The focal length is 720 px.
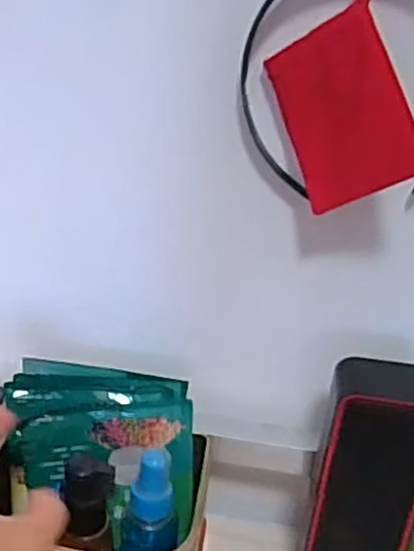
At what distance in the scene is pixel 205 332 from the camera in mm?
515

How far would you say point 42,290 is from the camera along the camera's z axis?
0.524 meters

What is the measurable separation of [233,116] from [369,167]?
93mm

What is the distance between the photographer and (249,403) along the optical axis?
0.529 m

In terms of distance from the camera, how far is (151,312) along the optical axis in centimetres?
51.5

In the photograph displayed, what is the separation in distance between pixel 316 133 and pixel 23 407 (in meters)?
0.250

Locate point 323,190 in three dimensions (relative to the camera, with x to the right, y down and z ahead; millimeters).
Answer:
(65, -47, 435)

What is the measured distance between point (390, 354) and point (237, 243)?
13.1cm

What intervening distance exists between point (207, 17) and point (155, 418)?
9.77 inches

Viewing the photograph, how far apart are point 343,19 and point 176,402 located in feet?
0.805

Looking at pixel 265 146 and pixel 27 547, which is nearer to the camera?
pixel 27 547

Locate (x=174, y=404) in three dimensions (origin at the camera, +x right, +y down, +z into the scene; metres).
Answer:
(-0.022, 0.086, 0.475)

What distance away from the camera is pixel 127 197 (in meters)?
0.498

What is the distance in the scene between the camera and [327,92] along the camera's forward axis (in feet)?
1.369

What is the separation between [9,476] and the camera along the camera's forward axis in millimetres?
491

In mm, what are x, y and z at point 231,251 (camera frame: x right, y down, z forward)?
(15, -15, 491)

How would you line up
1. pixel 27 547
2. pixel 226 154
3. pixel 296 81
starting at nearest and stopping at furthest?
pixel 27 547, pixel 296 81, pixel 226 154

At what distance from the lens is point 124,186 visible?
0.497 metres

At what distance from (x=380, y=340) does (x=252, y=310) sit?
0.090 metres

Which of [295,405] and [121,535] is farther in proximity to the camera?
[295,405]

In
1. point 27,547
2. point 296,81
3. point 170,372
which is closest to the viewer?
point 27,547

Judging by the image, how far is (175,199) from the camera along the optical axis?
491 millimetres

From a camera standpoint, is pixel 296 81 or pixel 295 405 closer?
pixel 296 81
